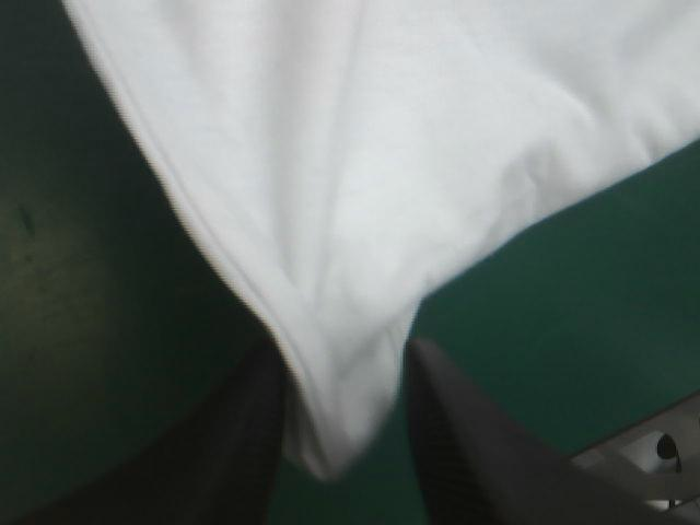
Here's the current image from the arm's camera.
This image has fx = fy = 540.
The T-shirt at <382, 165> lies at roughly 17.4 cm from the camera.
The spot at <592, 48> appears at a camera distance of 18.3 cm.
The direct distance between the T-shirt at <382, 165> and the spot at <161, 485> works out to 12.5 cm.
